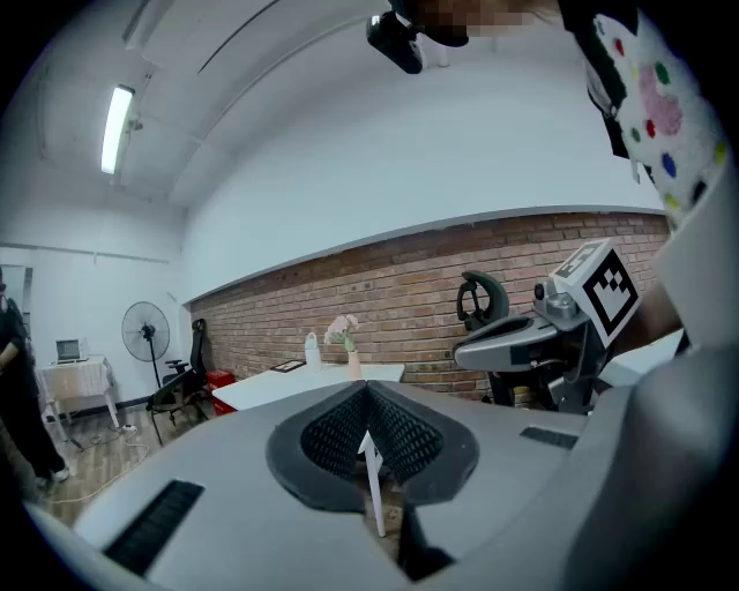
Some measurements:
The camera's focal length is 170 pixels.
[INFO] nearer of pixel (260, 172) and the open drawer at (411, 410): Not in this picture.
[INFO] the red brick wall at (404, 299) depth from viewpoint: 91.2 centimeters.
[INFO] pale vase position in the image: (355, 367)
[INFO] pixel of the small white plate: Small white plate not visible.
